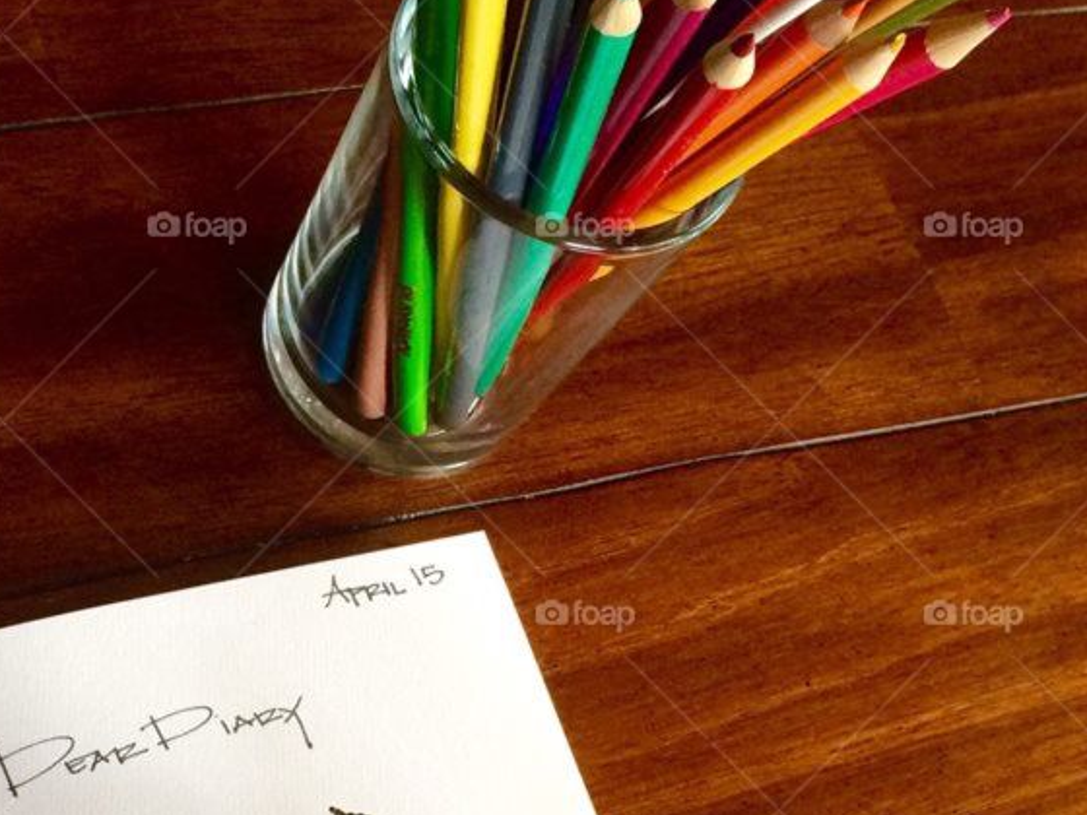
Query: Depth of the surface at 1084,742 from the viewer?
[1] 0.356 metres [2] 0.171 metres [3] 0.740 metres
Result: 3
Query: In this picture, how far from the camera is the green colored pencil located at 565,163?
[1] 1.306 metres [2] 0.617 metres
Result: 2
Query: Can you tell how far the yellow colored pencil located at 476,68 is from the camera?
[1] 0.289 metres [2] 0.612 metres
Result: 2
